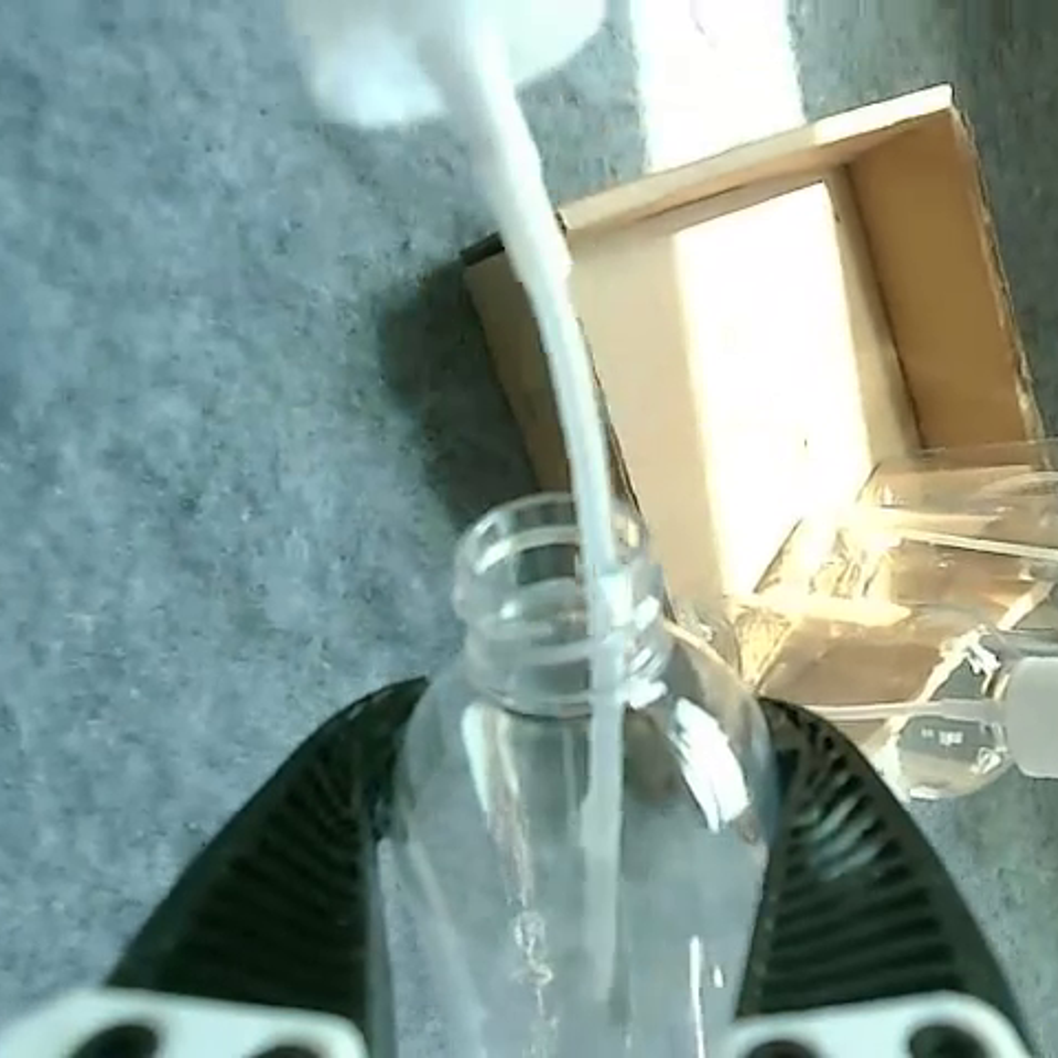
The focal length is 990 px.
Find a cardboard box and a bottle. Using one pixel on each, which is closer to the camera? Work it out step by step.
Cardboard box: at (792, 296), depth ≈ 29.8 cm
Bottle: at (492, 765), depth ≈ 10.9 cm
Depths: 10.9 < 29.8
Closer to the camera: bottle
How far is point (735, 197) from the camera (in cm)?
28.3
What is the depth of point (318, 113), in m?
0.212
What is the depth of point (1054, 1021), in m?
0.386
